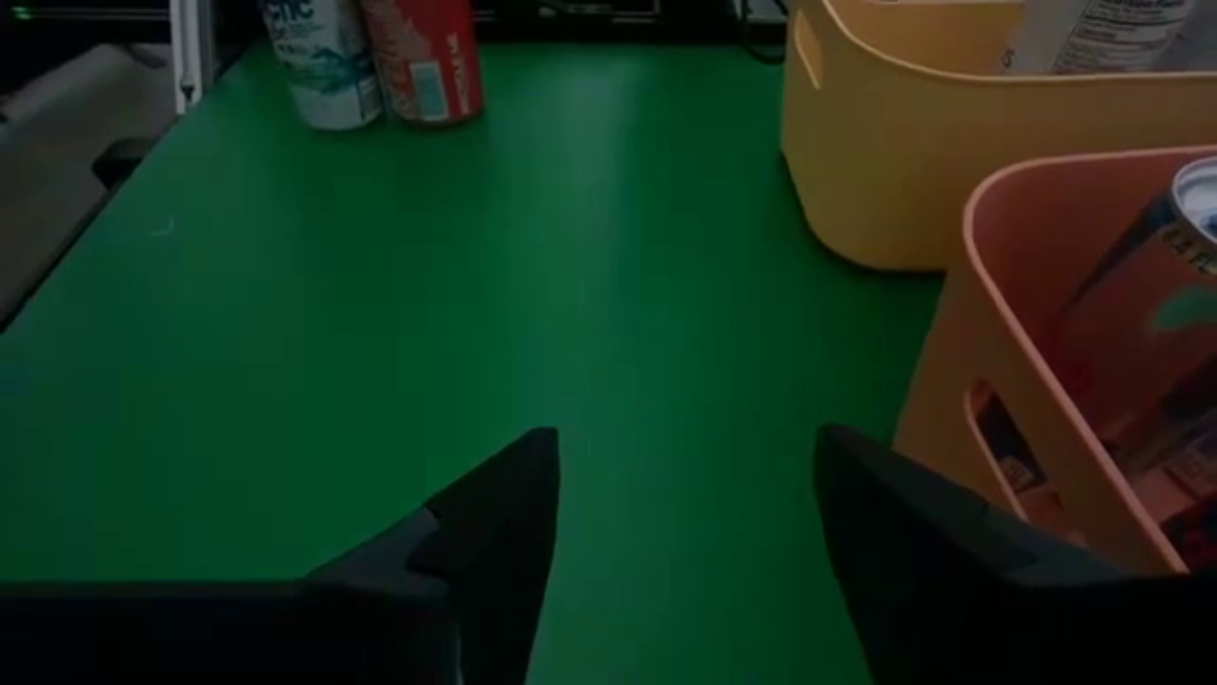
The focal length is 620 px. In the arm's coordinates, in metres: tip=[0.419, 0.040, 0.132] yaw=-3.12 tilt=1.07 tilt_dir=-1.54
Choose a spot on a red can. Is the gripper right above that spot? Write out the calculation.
Red can: pixel (424, 37)
Going straight down, the gripper lands at: (654, 655)
Error right in the image ≈ -0.130 m
Error up in the image ≈ 0.327 m
Image right, in the arm's axes = (cos(yaw), sin(yaw)) = (cos(-3.12), sin(-3.12)) = (-1.000, -0.022)
Image up, in the arm's axes = (-sin(yaw), cos(yaw)) = (0.022, -1.000)
Move = error right · image right + error up · image up = -0.130 · (-1.000, -0.022) + 0.327 · (0.022, -1.000) = (0.137, -0.324) m
Target = tip + move = (0.419, 0.040) + (0.137, -0.324) = (0.556, -0.284) m
Length of the move = √(0.137² + (-0.324)²) = 0.352 m
Lined up (within 0.02 m)? 0.352 ≥ 0.02, so no
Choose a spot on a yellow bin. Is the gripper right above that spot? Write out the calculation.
Yellow bin: pixel (906, 122)
Going straight down, the gripper lands at: (654, 655)
Error right in the image ≈ 0.112 m
Error up in the image ≈ 0.188 m
Image right, in the arm's axes = (cos(yaw), sin(yaw)) = (cos(-3.12), sin(-3.12)) = (-1.000, -0.022)
Image up, in the arm's axes = (-sin(yaw), cos(yaw)) = (0.022, -1.000)
Move = error right · image right + error up · image up = 0.112 · (-1.000, -0.022) + 0.188 · (0.022, -1.000) = (-0.108, -0.190) m
Target = tip + move = (0.419, 0.040) + (-0.108, -0.190) = (0.311, -0.150) m
Length of the move = √((-0.108)² + (-0.190)²) = 0.219 m
Lined up (within 0.02 m)? 0.219 ≥ 0.02, so no
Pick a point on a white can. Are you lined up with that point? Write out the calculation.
White can: pixel (1084, 37)
Going straight down, the gripper lands at: (654, 655)
Error right in the image ≈ 0.184 m
Error up in the image ≈ 0.207 m
Image right, in the arm's axes = (cos(yaw), sin(yaw)) = (cos(-3.12), sin(-3.12)) = (-1.000, -0.022)
Image up, in the arm's axes = (-sin(yaw), cos(yaw)) = (0.022, -1.000)
Move = error right · image right + error up · image up = 0.184 · (-1.000, -0.022) + 0.207 · (0.022, -1.000) = (-0.179, -0.211) m
Target = tip + move = (0.419, 0.040) + (-0.179, -0.211) = (0.240, -0.171) m
Length of the move = √((-0.179)² + (-0.211)²) = 0.277 m
Lined up (within 0.02 m)? 0.277 ≥ 0.02, so no
